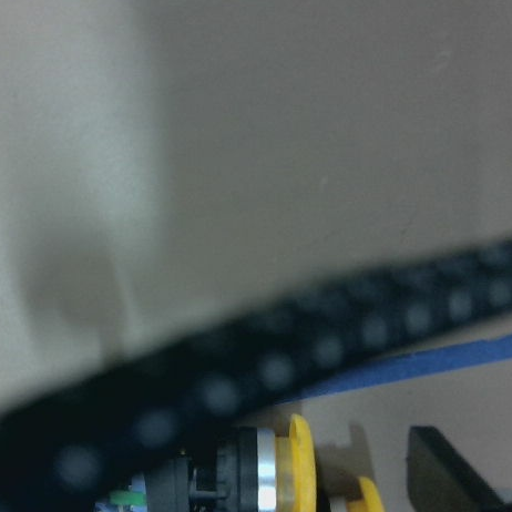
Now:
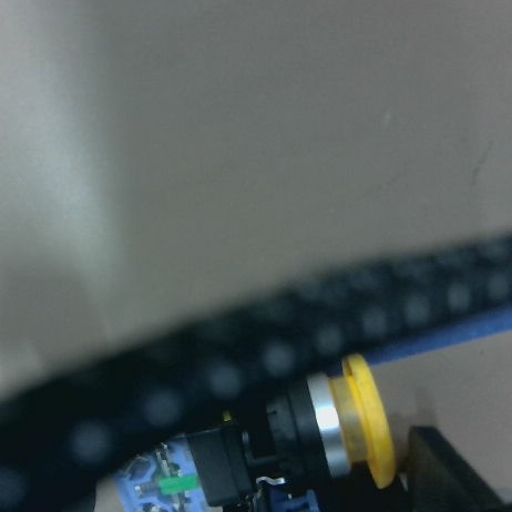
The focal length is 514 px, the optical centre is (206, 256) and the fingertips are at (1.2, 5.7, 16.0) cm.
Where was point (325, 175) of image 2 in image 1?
[269, 228]
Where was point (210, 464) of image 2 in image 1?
[158, 490]
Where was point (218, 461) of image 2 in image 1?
[166, 488]
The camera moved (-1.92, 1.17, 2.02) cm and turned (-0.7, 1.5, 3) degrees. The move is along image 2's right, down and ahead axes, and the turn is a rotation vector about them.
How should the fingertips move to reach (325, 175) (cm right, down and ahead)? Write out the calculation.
Match in image 1: (269, 228)
Lens distortion: small
Corrected for the turn = (269, 228) rotated by (0.7, -1.5, -3) degrees = (254, 219)
Parallax in x = 254 − 325 = -71 px
Pixels from centre = 254 − 206 = 48 px
Depth = (focal length × move right − pixels from centre × move ahead) / parallax = (514 × (-1.92) − 48 × 2.02) / (-71) = (-986.88 − 96.96) / (-71) = -1083.84 / (-71) = 15.3 cm
Right of the camera = (x − centre x) × depth / focal length = (325 − 206) × 15.3 / 514 = 3.5 cm
Down from the camera = (y − centre y) × depth / focal length = (175 − 256) × 15.3 / 514 = -2.4 cm
From the fingertips = (right, down, depth) − fingertips = (3.5, -2.4, 15.3) − (1.2, 5.7, 16.0) = (2.3, -8.1, -0.7) cm
If I closed now, would that point be between the fingertips? no
